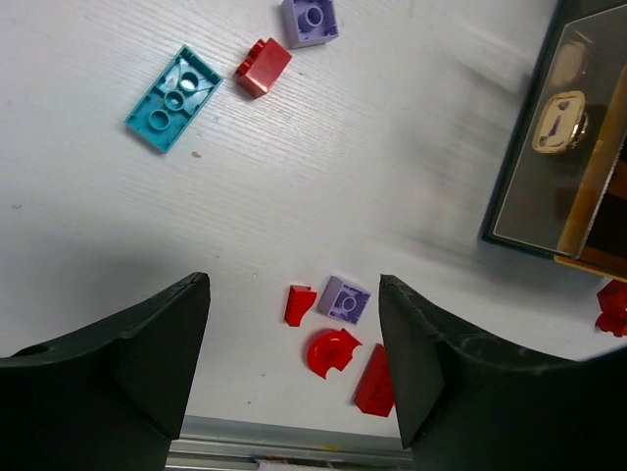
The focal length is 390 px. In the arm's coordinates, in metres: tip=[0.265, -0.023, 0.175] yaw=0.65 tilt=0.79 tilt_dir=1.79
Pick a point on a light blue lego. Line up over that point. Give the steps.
Light blue lego: at (186, 83)
Spot straight below the gripper: (218, 225)
Gap right in the picture ~ -0.021 m
Gap up in the picture ~ 0.099 m
Picture right, in the arm's axes = (cos(yaw), sin(yaw)) = (cos(0.65), sin(0.65)) = (0.796, 0.605)
Picture up, in the arm's axes = (-sin(yaw), cos(yaw)) = (-0.605, 0.796)
Move = gap right * picture right + gap up * picture up = -0.021 * (0.796, 0.605) + 0.099 * (-0.605, 0.796) = (-0.077, 0.066) m
Target = tip + move = (0.265, -0.023) + (-0.077, 0.066) = (0.188, 0.043) m
Length of the move = sqrt((-0.077)**2 + 0.066**2) = 0.101 m
Lined up before moving (within 0.02 m)? 0.101 >= 0.02, so no
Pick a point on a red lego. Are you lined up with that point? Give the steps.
Red lego: at (266, 61)
Spot straight below the gripper: (218, 225)
Gap right in the picture ~ 0.030 m
Gap up in the picture ~ 0.113 m
Picture right, in the arm's axes = (cos(yaw), sin(yaw)) = (cos(0.65), sin(0.65)) = (0.796, 0.605)
Picture up, in the arm's axes = (-sin(yaw), cos(yaw)) = (-0.605, 0.796)
Move = gap right * picture right + gap up * picture up = 0.030 * (0.796, 0.605) + 0.113 * (-0.605, 0.796) = (-0.044, 0.108) m
Target = tip + move = (0.265, -0.023) + (-0.044, 0.108) = (0.221, 0.085) m
Length of the move = sqrt((-0.044)**2 + 0.108**2) = 0.117 m
Lined up (within 0.02 m)? 0.117 >= 0.02, so no
